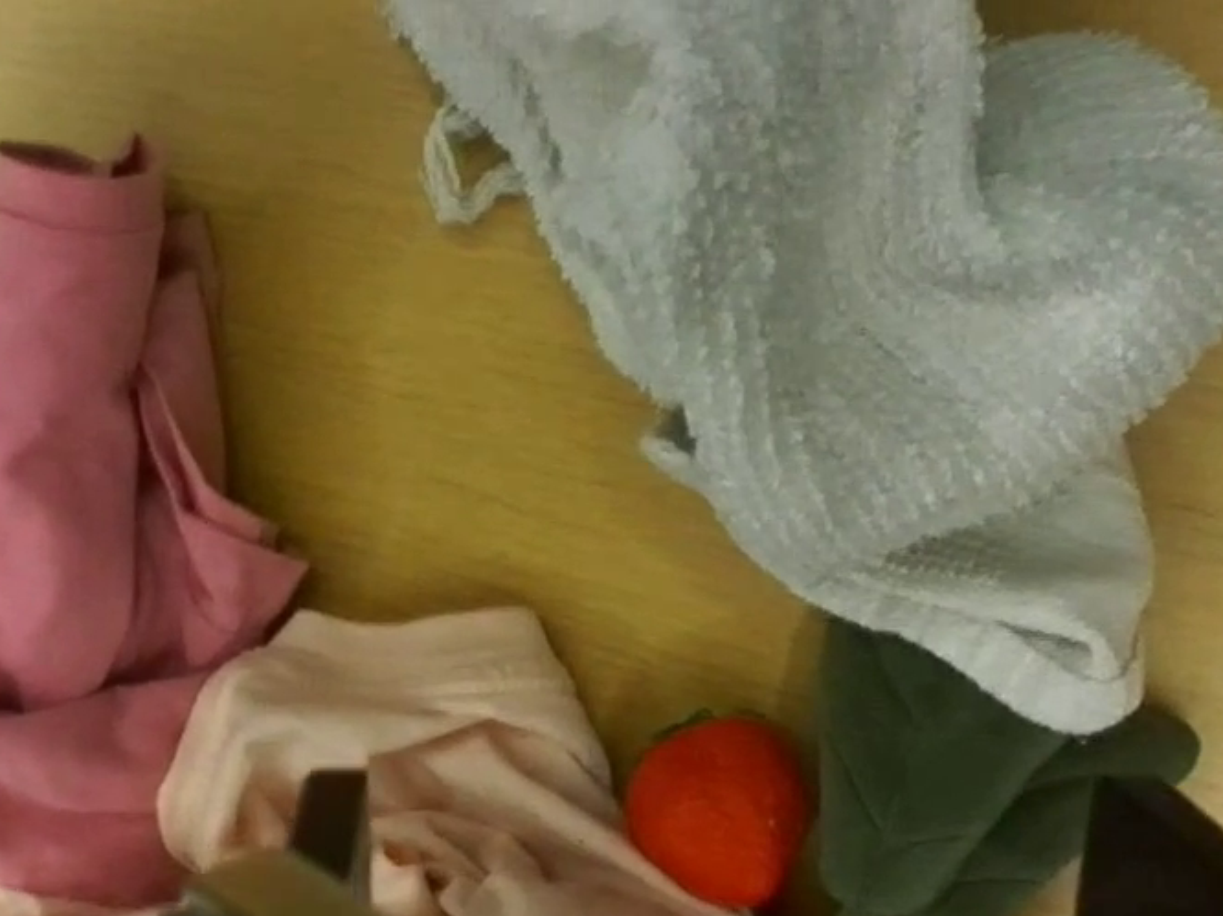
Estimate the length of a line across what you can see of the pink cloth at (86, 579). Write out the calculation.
True size ≈ 18.5 cm
Edge pixels: (26, 888), (163, 193)
Size in pixels = √((163 - 26)² + (888 - 193)²) = 708 px
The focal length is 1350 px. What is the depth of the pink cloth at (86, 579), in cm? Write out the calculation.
Distance from the camera = focal length · true size / size in pixels = 1350 · 18.5 / 708 = 35.3 cm
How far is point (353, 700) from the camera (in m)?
0.347
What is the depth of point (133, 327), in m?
0.324
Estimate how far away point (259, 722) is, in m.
0.344
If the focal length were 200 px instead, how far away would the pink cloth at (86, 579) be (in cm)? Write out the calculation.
Distance from the camera = focal length · true size / size in pixels = 200 · 18.5 / 708 = 5.2 cm
